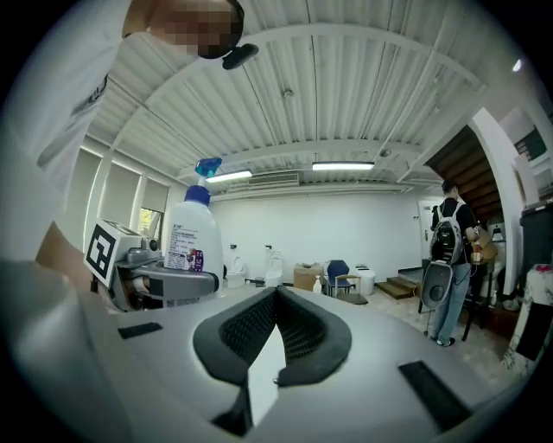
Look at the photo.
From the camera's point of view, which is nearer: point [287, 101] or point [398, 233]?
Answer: point [287, 101]
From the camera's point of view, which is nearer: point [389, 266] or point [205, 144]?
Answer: point [205, 144]
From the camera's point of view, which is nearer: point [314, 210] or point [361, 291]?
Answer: point [361, 291]
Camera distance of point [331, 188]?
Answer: 3.0 metres
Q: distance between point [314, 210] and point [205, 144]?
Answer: 2.9 metres
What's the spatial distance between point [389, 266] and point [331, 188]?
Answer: 2.6 metres
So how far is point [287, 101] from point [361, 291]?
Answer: 3.6 metres
